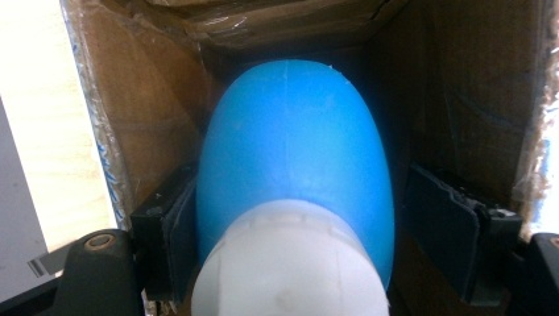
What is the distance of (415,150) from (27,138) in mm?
327

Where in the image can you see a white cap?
[290, 262]

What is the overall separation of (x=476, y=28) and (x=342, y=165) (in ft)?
0.178

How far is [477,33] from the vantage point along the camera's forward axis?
7.8 centimetres

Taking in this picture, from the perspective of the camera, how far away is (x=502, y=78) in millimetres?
71

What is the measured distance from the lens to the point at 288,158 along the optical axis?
0.071 metres

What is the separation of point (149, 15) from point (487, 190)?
10.8 cm

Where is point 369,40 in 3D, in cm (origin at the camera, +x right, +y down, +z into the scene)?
(5.3, -7.0, 16.8)

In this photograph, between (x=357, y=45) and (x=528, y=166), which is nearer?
(x=528, y=166)

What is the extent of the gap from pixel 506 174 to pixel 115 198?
88 millimetres

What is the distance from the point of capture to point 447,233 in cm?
7.4

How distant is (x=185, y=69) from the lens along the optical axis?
11.2cm

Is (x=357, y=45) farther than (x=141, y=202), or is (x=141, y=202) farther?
(x=357, y=45)

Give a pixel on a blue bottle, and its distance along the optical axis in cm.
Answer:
(297, 158), 7.1 cm

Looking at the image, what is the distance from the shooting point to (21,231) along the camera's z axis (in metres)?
0.289

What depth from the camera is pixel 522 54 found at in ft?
0.213

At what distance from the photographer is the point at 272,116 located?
7.6 centimetres

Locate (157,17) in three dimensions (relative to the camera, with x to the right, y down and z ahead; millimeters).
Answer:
(-41, -47, 95)

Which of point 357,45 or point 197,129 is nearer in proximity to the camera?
point 197,129
